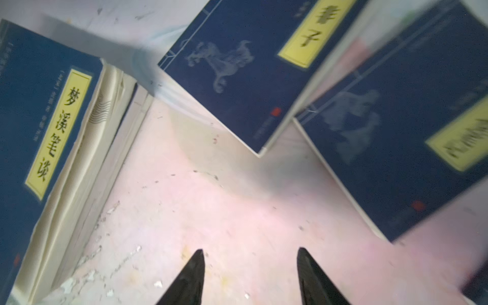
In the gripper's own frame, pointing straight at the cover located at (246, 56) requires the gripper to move up.
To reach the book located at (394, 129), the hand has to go right.
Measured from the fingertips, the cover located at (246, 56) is 156 millimeters away.
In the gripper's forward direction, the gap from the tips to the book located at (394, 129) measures 87 millimeters.
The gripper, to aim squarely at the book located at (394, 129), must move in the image up.
